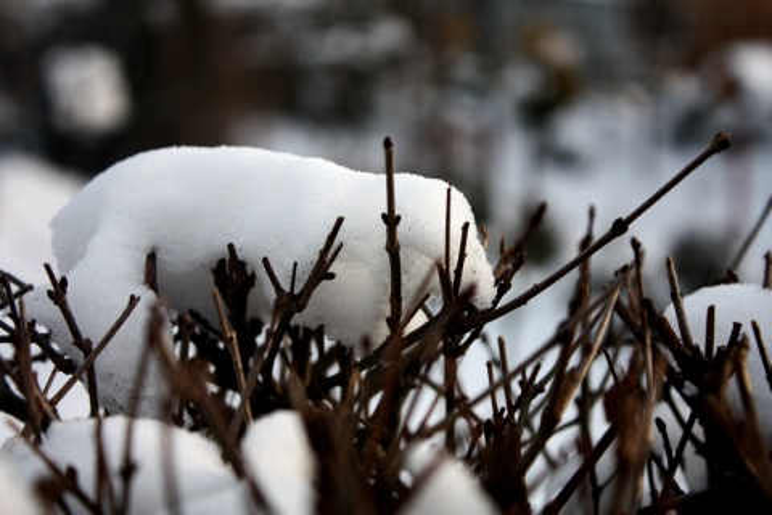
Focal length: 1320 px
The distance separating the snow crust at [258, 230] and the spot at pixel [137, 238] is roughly 6 cm.
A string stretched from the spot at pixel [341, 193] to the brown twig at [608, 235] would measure 11 cm.
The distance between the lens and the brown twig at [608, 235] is 46 cm.
